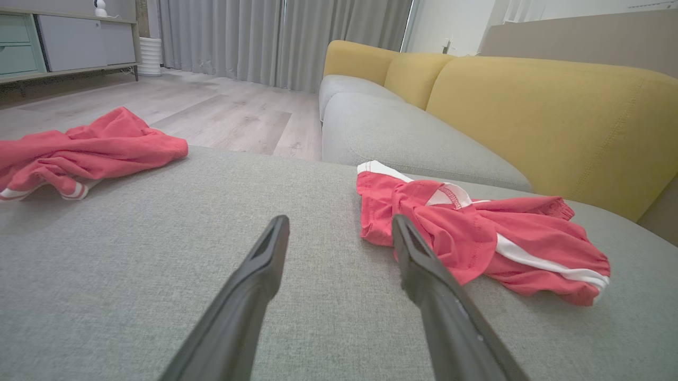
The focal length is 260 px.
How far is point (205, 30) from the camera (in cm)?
308.6
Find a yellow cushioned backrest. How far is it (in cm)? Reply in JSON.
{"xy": [575, 119], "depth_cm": 66.4}
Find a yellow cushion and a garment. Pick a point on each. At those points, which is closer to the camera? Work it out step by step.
Yellow cushion: pixel (356, 60), depth ≈ 256.9 cm
Garment: pixel (511, 239), depth ≈ 23.7 cm
Depths: 23.7 < 256.9
Closer: garment
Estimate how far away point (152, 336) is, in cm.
15.4
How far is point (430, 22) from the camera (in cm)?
249.8
